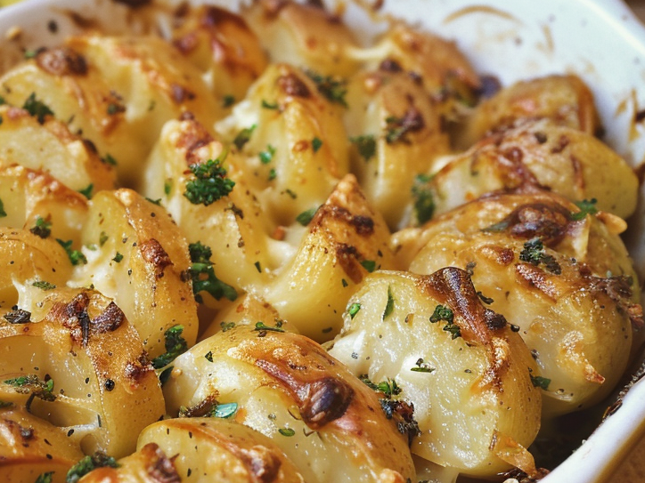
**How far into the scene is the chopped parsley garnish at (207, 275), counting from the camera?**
roughly 32.9 cm

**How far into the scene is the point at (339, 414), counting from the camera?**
roughly 27.9 cm

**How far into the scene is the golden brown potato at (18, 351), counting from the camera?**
roughly 29.5 cm

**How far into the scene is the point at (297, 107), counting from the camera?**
roughly 36.1 cm

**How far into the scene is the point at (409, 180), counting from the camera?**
roughly 37.0 cm

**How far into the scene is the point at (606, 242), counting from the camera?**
roughly 33.5 cm

